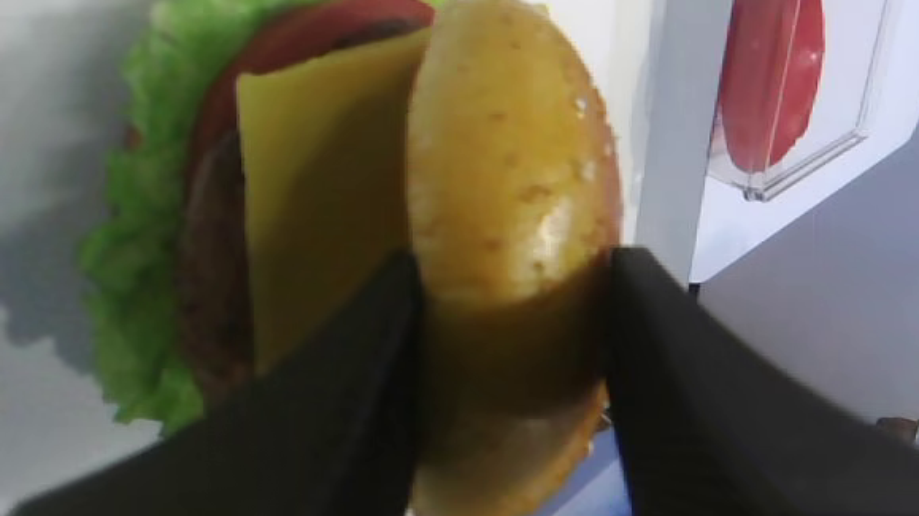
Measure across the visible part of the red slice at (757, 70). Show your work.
Physical span ≈ 3.8 cm
Edge pixels: (725, 65), (817, 79)
Apparent span = sqrt((817 - 725)^2 + (79 - 65)^2) = 93 px
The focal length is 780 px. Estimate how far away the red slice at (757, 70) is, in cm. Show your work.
Distance = focal length * physical span / apparent span = 780 * 3.8 / 93 = 31.9 cm
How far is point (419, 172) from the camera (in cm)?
10.5
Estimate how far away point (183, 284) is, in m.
0.138
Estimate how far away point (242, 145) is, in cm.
12.6
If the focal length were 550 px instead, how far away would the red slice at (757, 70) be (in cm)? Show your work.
Distance = focal length * physical span / apparent span = 550 * 3.8 / 93 = 22.5 cm
